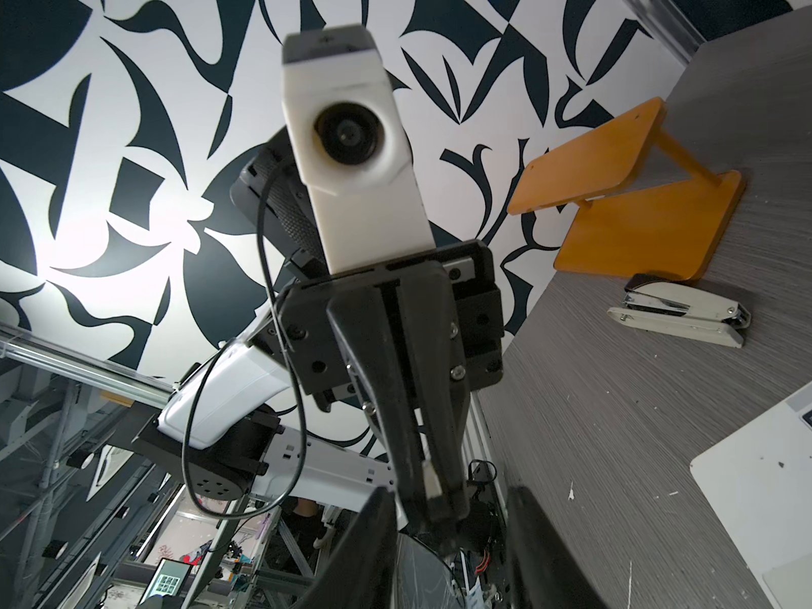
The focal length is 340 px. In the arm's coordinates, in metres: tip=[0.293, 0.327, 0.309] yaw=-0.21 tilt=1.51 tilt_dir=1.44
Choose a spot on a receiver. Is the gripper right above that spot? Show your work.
Receiver: pixel (433, 479)
Spot straight below the gripper: (458, 501)
Gap right in the image ≈ 0.000 m
Gap up in the image ≈ 0.003 m
Image right, in the arm's axes = (cos(yaw), sin(yaw)) = (cos(-0.21), sin(-0.21)) = (0.978, -0.208)
Image up, in the arm's axes = (-sin(yaw), cos(yaw)) = (0.208, 0.978)
Move = gap right · image right + gap up · image up = 0.000 · (0.978, -0.208) + 0.003 · (0.208, 0.978) = (0.001, 0.003) m
New position = tip + move = (0.293, 0.327) + (0.001, 0.003) = (0.294, 0.330) m
Distance to move = √(0.001² + 0.003²) = 0.003 m
Lined up (within 0.02 m)? 0.003 < 0.02, so yes
